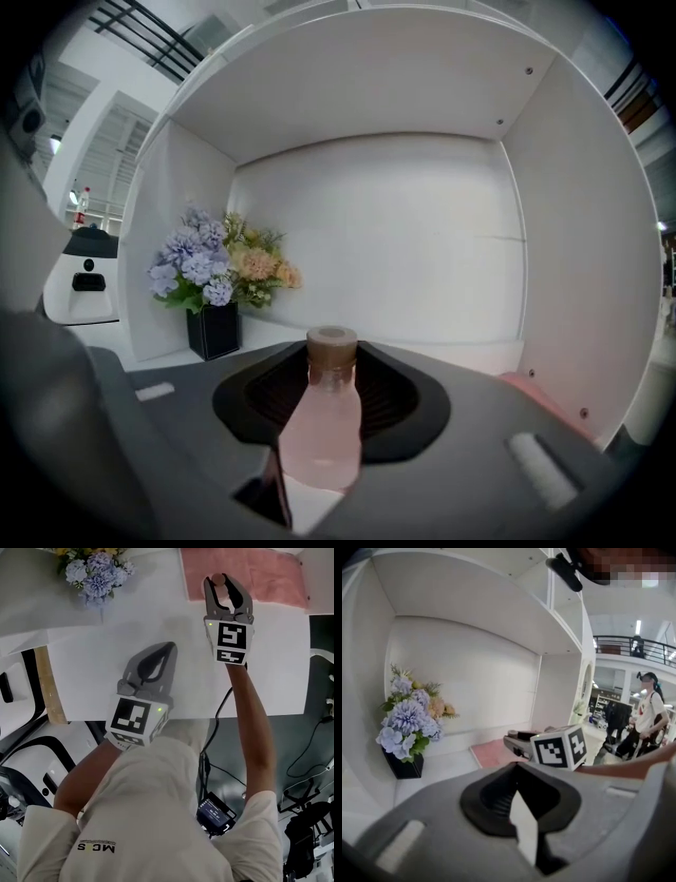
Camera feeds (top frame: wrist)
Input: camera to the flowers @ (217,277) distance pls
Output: roughly 19.2 cm
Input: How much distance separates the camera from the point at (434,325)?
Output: roughly 25.8 cm
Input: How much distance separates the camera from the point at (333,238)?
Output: roughly 31.8 cm
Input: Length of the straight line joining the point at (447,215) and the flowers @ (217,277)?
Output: roughly 40.1 cm
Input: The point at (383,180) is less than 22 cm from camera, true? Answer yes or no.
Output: no
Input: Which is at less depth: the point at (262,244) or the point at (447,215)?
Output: the point at (447,215)
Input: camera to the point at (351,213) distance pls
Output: roughly 31.1 cm
